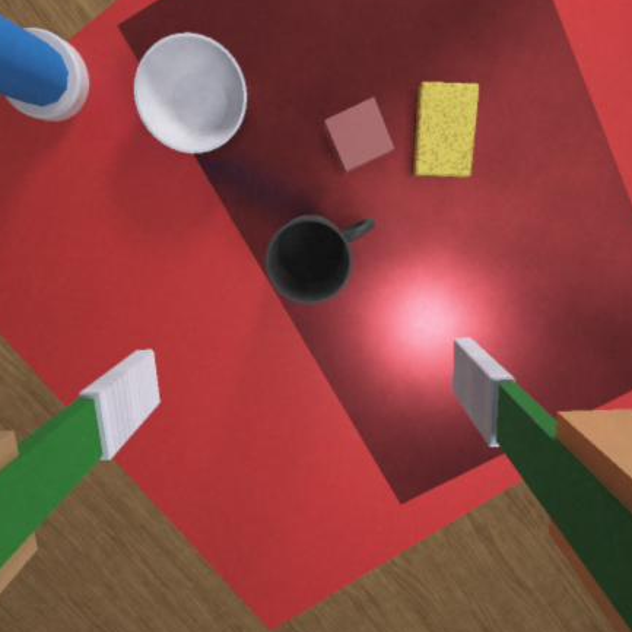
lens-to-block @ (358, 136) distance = 18 inches
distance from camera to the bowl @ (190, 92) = 19 inches
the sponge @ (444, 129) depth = 19 inches
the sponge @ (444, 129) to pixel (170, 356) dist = 17 inches
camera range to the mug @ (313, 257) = 21 inches
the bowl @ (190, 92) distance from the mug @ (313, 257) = 9 inches
